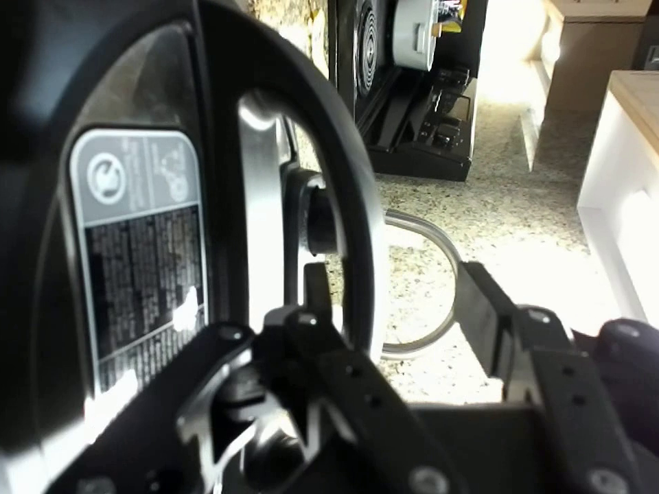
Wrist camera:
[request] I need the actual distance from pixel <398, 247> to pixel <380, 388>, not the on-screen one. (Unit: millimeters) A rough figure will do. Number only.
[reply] 949
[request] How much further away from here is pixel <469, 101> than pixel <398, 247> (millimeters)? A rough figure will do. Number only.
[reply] 471
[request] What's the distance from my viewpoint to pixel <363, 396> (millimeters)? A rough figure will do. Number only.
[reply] 90
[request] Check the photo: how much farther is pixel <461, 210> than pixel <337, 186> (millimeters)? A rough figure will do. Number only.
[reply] 1008
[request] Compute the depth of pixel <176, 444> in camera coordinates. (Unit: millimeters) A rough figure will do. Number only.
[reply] 84
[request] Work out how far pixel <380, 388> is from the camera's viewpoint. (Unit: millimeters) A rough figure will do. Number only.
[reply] 93
